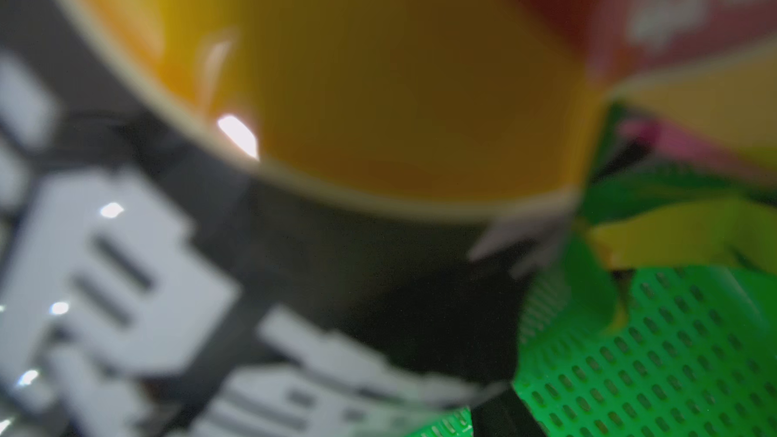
Robot, how far are your fingertips from the green basket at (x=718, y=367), in centimeters? Answer in a sentence.
The gap is 12.5 cm.
